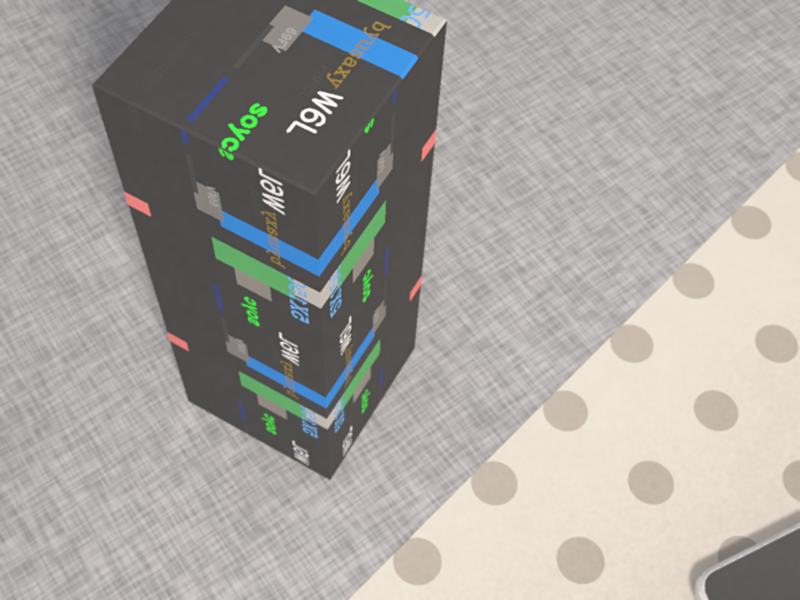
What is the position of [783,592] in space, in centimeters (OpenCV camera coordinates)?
(14.9, 11.4, 43.5)

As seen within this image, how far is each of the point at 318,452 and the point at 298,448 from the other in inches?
0.49

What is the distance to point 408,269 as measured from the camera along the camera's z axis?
1.357ft

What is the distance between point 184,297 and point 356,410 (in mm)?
93

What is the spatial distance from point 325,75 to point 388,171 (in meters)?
0.041

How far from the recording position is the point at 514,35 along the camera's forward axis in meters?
0.588

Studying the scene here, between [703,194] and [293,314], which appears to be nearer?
[293,314]

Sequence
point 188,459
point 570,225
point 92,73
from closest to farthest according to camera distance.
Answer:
1. point 188,459
2. point 570,225
3. point 92,73

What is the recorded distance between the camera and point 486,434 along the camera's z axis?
473 mm

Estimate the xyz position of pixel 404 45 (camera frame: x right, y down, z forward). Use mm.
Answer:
(1, -71, 311)

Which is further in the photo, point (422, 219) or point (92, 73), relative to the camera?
point (92, 73)

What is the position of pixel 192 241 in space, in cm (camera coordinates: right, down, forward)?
(-6.4, -1.8, 34.6)

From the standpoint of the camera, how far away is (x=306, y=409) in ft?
1.343

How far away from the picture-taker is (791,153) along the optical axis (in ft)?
1.820

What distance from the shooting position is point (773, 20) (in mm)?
600

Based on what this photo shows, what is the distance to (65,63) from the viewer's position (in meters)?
0.568

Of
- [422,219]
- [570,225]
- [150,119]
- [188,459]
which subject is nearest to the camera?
[150,119]

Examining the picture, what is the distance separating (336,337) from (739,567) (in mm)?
194

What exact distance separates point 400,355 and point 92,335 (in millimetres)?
137

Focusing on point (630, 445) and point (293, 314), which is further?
point (630, 445)

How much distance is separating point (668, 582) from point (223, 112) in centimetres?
26.7

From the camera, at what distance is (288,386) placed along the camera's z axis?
15.77 inches

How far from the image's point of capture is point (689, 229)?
0.530 m
